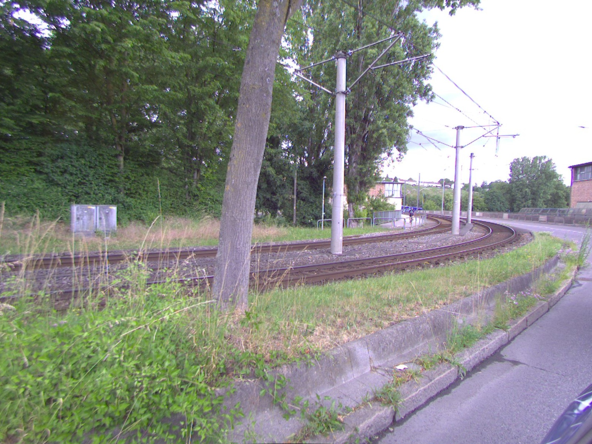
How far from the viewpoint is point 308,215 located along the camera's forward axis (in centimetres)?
3013

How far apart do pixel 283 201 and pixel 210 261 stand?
21.2m

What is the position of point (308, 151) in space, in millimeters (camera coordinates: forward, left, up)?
(31695, -1059, 5873)

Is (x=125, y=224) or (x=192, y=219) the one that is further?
(x=192, y=219)

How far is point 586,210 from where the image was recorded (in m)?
44.7

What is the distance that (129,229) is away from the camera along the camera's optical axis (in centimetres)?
1407

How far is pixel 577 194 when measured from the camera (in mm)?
58813

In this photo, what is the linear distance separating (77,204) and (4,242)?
4.51 meters

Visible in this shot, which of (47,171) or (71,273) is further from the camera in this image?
(47,171)

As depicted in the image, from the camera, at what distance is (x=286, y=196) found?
27.8 m

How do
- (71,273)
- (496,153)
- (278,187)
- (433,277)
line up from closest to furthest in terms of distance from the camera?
(433,277) → (71,273) → (278,187) → (496,153)

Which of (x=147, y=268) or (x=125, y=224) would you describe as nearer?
(x=147, y=268)

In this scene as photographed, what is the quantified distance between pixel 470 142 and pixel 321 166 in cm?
1209

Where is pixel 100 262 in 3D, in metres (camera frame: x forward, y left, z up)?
(9.01, 4.82, -0.97)

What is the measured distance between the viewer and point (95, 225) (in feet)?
45.5

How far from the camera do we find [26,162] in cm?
1427

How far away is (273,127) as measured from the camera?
3.61 m

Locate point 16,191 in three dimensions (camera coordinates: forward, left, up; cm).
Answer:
(1367, 1052, 110)

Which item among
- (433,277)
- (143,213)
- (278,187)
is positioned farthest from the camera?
(278,187)

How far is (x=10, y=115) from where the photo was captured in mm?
13290

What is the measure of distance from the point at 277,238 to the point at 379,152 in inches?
557

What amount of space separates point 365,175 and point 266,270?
69.6ft

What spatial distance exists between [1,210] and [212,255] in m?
9.04
